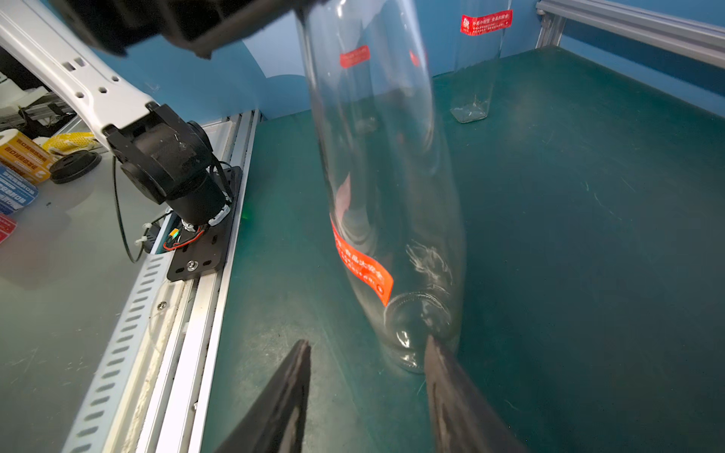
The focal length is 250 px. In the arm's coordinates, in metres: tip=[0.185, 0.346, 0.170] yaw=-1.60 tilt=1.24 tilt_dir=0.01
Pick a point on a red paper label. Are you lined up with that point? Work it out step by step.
Red paper label: at (474, 25)
Where the gripper would land if lowered vertically: (386, 424)
Error right in the image ≈ 0.152 m
Error up in the image ≈ 0.397 m
Image right, in the arm's axes = (cos(yaw), sin(yaw)) = (cos(-1.60), sin(-1.60)) = (-0.029, -1.000)
Image up, in the arm's axes = (-sin(yaw), cos(yaw)) = (1.000, -0.029)
Move = error right × image right + error up × image up = 0.152 × (-0.029, -1.000) + 0.397 × (1.000, -0.029) = (0.393, -0.164) m
New position = tip + move = (0.185, 0.346) + (0.393, -0.164) = (0.578, 0.182) m
Length of the move = √(0.393² + (-0.164)²) = 0.426 m
Lined up (within 0.02 m)? 0.426 ≥ 0.02, so no
